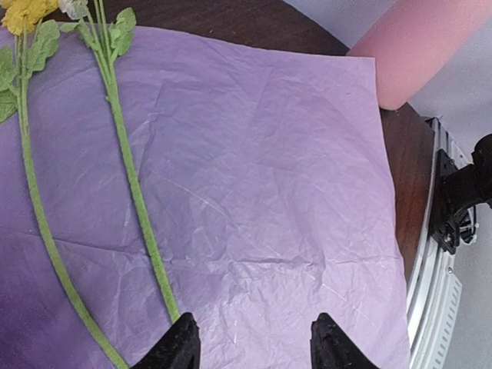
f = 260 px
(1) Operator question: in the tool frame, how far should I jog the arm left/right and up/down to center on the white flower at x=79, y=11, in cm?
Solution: left: 22.8 centimeters / up: 20.8 centimeters
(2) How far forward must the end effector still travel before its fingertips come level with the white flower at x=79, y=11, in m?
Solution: around 0.238 meters
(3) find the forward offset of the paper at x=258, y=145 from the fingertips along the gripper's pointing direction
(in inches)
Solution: around 6.9 inches
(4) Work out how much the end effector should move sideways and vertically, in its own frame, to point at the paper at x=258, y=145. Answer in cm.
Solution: right: 0.3 centimeters / up: 2.7 centimeters
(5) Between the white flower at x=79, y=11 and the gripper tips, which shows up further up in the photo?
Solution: the white flower at x=79, y=11
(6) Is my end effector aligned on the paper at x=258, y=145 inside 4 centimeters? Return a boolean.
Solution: true
